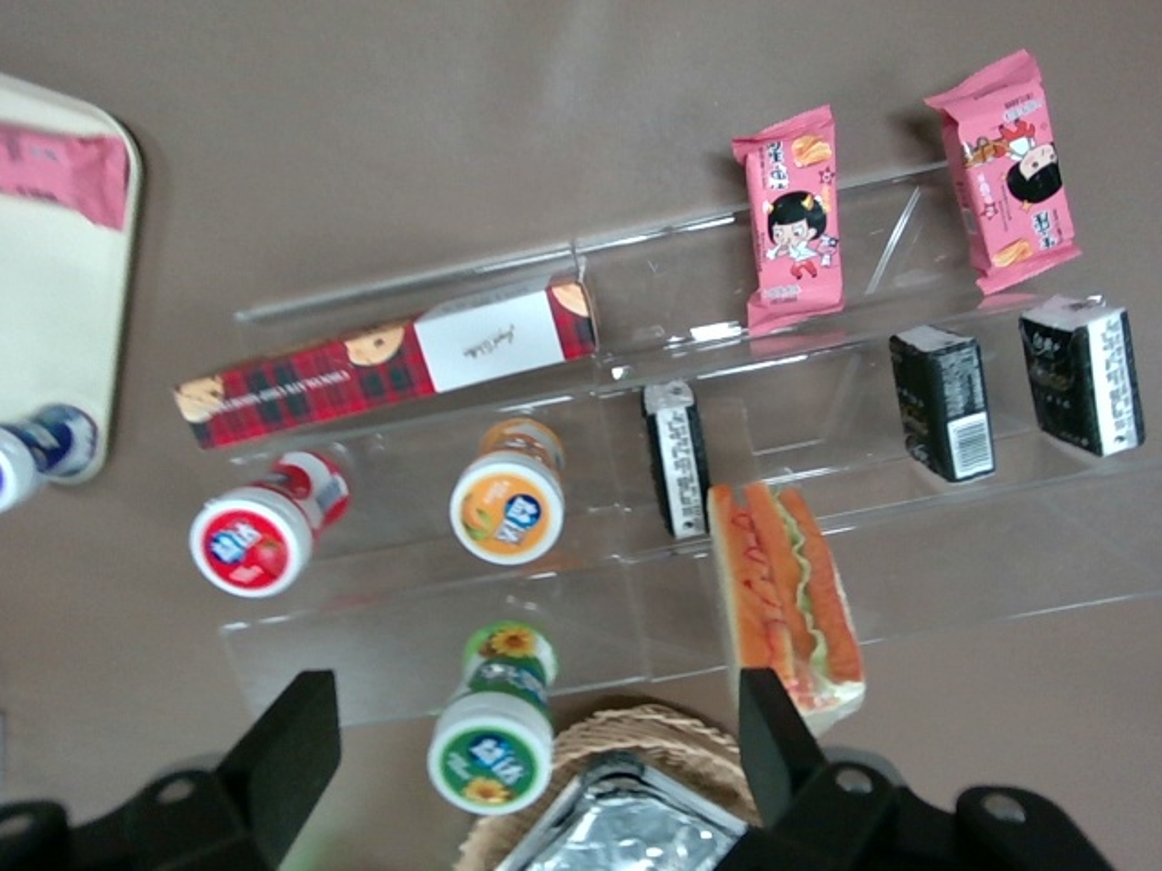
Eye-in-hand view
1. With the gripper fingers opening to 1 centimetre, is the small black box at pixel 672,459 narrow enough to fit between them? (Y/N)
N
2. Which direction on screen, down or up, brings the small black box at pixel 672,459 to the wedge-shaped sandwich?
down
